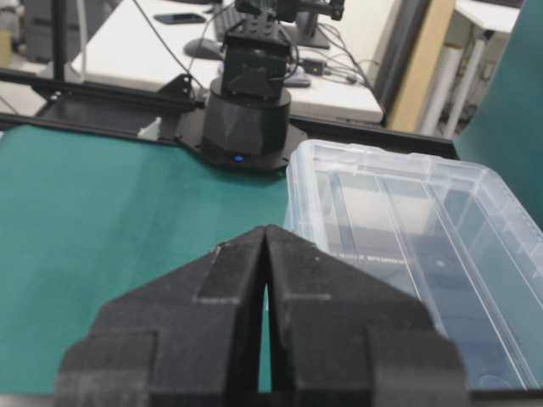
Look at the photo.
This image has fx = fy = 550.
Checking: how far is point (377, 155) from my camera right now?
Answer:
Approximately 488 millimetres
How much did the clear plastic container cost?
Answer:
I can't tell what the container cost from a photo.
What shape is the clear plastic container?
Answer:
It is rectangular with rounded corners.
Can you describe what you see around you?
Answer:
I see a green work surface with a clear plastic container on the right and my dark gripper fingers at the bottom of the view. Behind it stands a black robot arm base, and farther back there is a white desk with some cables and small items on it.
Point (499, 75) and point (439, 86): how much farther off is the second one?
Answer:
Approximately 1729 millimetres
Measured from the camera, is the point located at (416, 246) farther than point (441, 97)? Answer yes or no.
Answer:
No
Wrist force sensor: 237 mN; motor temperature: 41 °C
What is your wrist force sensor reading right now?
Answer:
My wrist force sensor reads 237 mN.
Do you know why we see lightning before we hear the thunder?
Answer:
Light travels much faster than sound, so the flash reaches us first.
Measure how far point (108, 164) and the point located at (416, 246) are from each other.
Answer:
Approximately 443 millimetres
